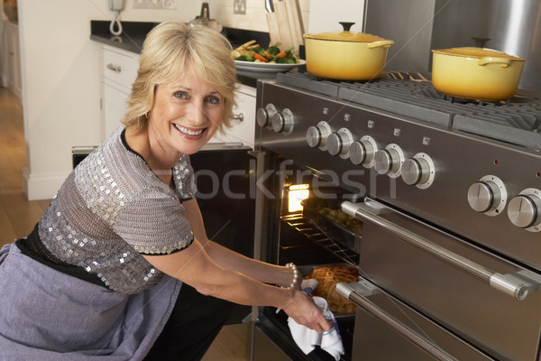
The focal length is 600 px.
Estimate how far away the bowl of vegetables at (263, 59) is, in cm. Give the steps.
Opposite edges: (231, 53), (305, 62)
Real size ≈ 26.6 cm
Apparent size = √((305 − 231)² + (62 − 53)²) = 75 px
Distance = focal length × real size ÷ apparent size = 600 × 26.6 ÷ 75 = 212.8 cm
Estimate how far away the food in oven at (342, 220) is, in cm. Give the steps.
Opposite edges: (321, 208), (361, 233)
Real size ≈ 12.1 cm
Apparent size = √((361 − 321)² + (233 − 208)²) = 47 px
Distance = focal length × real size ÷ apparent size = 600 × 12.1 ÷ 47 = 154.5 cm
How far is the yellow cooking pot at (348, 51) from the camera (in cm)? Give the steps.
Opposite edges: (304, 44), (393, 44)
Real size ≈ 22.5 cm
Apparent size = 393 − 304 = 89 px
Distance = focal length × real size ÷ apparent size = 600 × 22.5 ÷ 89 = 151.7 cm
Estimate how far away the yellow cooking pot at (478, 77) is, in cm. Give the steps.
Opposite edges: (431, 67), (521, 77)
Real size ≈ 19.0 cm
Apparent size = √((521 − 431)² + (77 − 67)²) = 91 px
Distance = focal length × real size ÷ apparent size = 600 × 19.0 ÷ 91 = 125.3 cm
